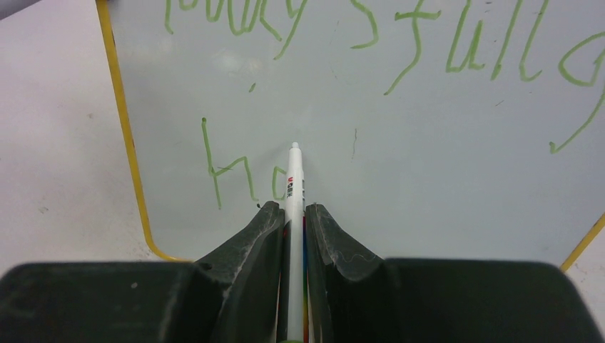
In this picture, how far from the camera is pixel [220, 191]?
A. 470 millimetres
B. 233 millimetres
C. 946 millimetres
B.
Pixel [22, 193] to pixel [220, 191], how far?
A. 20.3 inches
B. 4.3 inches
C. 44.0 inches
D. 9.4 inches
D.
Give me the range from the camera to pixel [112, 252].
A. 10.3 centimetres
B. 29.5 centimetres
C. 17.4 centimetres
B.
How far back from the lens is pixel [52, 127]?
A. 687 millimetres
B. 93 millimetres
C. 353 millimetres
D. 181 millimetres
C.
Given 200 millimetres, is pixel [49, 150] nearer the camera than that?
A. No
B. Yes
A.
